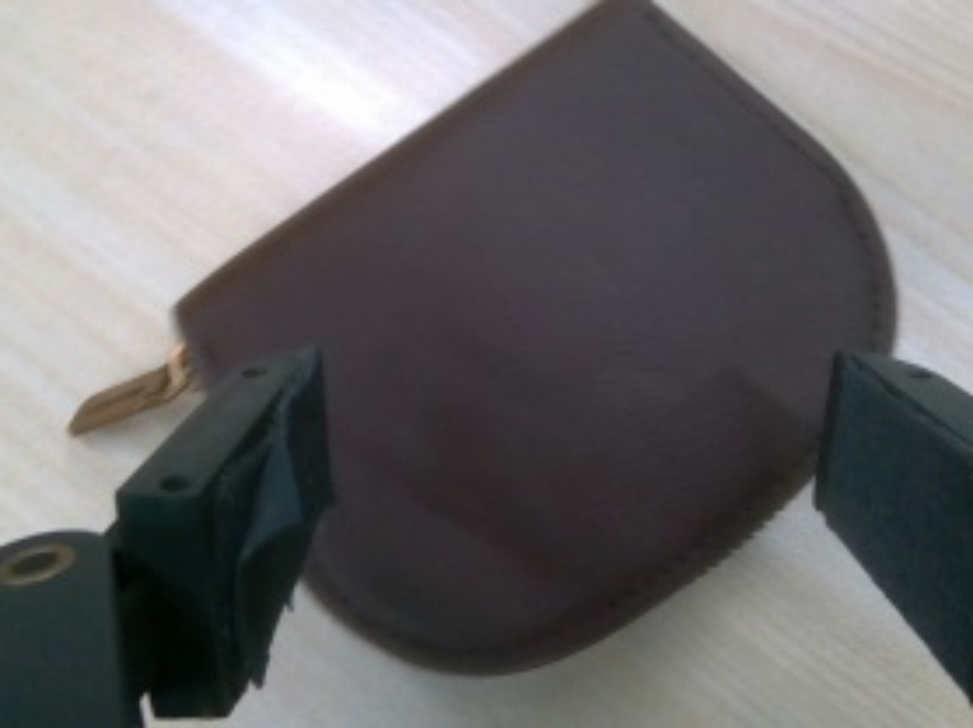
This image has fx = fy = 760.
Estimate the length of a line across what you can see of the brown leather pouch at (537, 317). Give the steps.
Real size ≈ 9.7 cm
Edge pixels: (411, 137), (710, 564)
Size in pixels = √((710 - 411)² + (564 - 137)²) = 521 px
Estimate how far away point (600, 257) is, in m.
0.14
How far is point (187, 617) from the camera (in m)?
0.07
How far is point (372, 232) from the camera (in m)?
0.14
